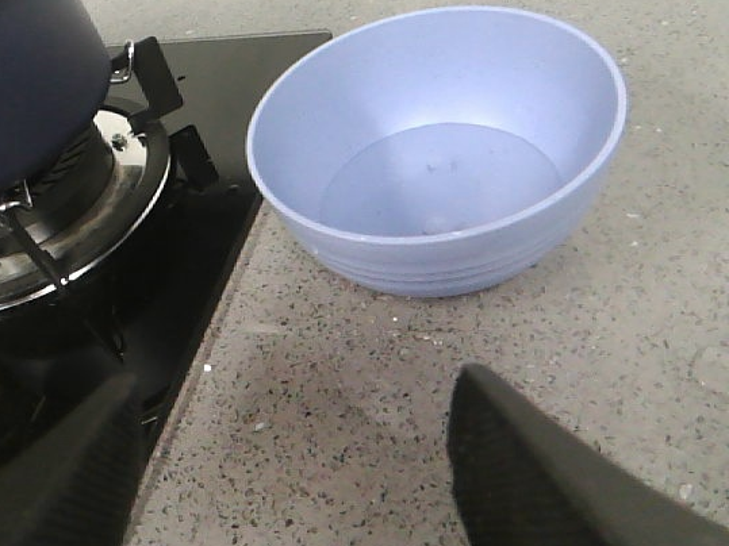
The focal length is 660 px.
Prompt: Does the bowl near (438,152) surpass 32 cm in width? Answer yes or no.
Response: no

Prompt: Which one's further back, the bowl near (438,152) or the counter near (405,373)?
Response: bowl

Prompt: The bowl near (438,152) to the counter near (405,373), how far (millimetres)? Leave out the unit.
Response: 119

